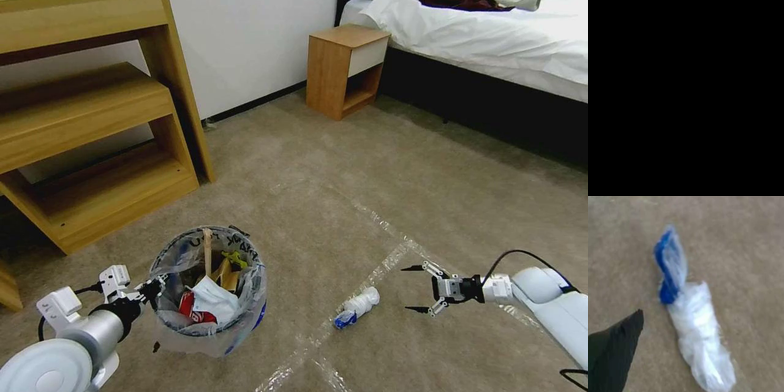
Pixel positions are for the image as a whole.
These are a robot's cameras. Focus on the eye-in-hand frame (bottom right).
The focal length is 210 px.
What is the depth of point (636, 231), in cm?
30.4
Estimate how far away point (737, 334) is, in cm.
32.5
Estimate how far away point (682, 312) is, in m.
0.279
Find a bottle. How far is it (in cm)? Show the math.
Location: (699, 343)
Edge pixels: (672, 321), (712, 305)
Apparent size = √((712 - 672)² + (321 - 305)²) = 43 px
Actual size ≈ 5.7 cm
Depth = focal length · actual size / apparent size = 210 · 5.7 / 43 = 27.8 cm
